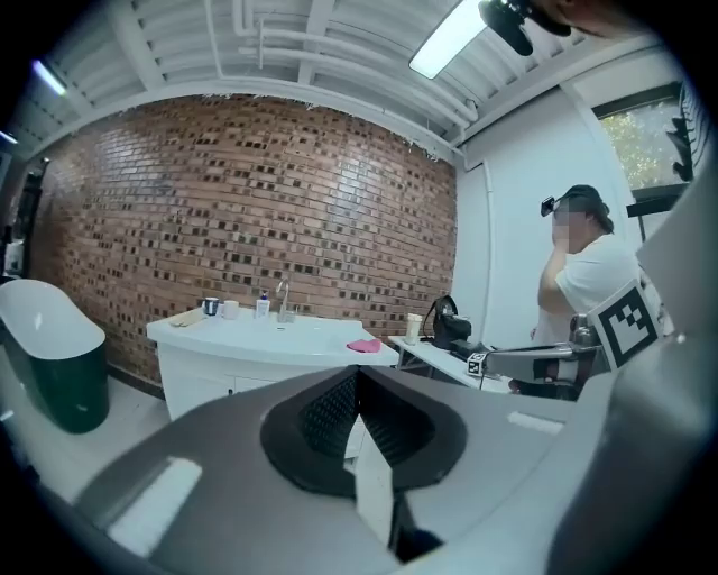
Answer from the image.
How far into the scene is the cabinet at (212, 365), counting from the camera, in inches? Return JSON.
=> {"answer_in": 18.7}
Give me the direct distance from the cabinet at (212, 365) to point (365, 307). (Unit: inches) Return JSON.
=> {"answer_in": 36.7}
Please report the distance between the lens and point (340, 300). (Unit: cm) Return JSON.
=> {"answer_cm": 112.2}
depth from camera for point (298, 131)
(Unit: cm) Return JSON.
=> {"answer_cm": 94.3}
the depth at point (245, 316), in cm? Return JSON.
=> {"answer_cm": 86.9}
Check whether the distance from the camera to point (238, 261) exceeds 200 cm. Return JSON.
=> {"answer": false}
